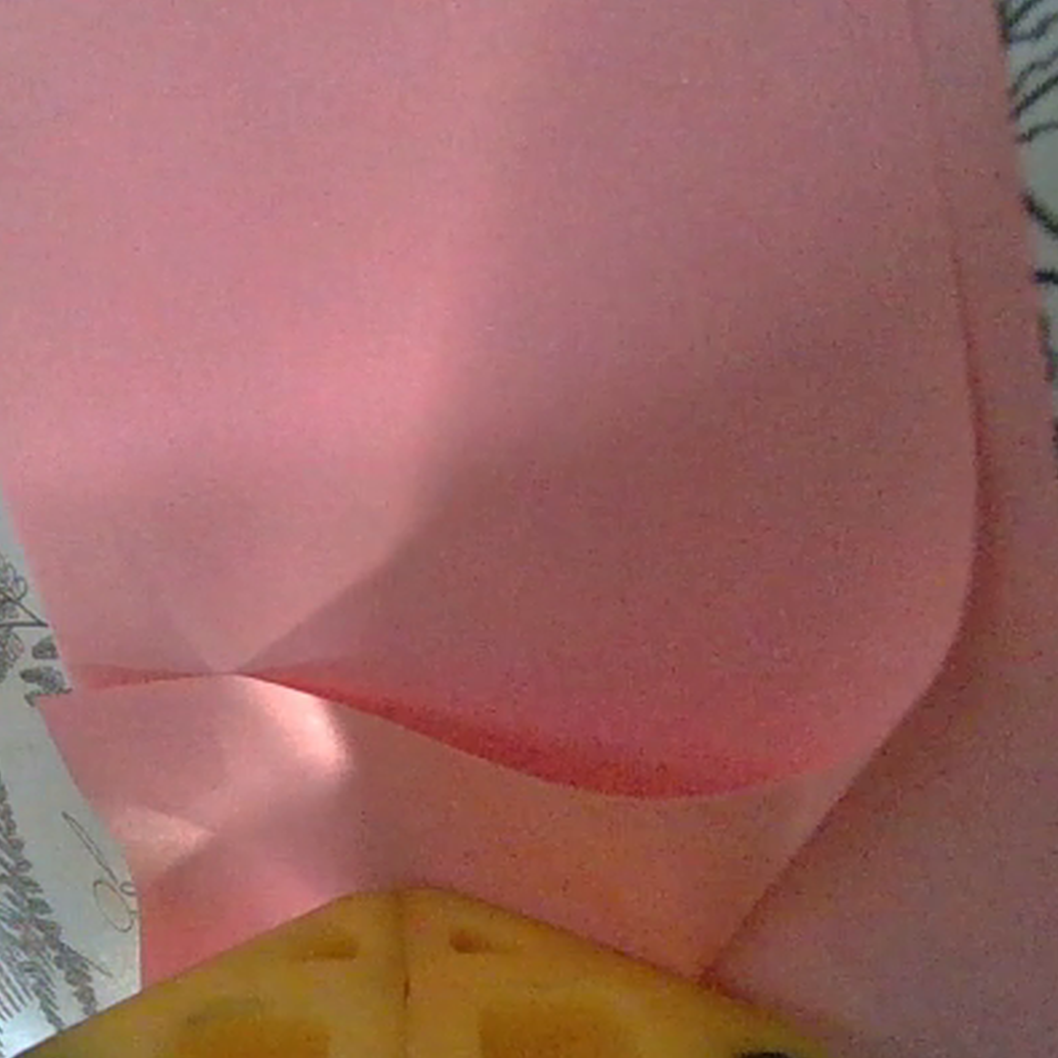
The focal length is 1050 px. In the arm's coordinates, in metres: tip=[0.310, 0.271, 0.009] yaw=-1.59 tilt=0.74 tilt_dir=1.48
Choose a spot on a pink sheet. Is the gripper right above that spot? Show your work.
Pink sheet: pixel (486, 314)
Spot straight below the gripper: (417, 934)
Error right in the picture ≈ 0.008 m
Error up in the picture ≈ 0.056 m
Picture right, in the arm's axes = (cos(yaw), sin(yaw)) = (cos(-1.59), sin(-1.59)) = (-0.019, -1.000)
Picture up, in the arm's axes = (-sin(yaw), cos(yaw)) = (1.000, -0.019)
Move = error right × picture right + error up × picture up = 0.008 × (-0.019, -1.000) + 0.056 × (1.000, -0.019) = (0.056, -0.009) m
Target = tip + move = (0.310, 0.271) + (0.056, -0.009) = (0.366, 0.262) m
Distance to move = √(0.056² + (-0.009)²) = 0.057 m
Lined up (within 0.02 m)? 0.057 ≥ 0.02, so no
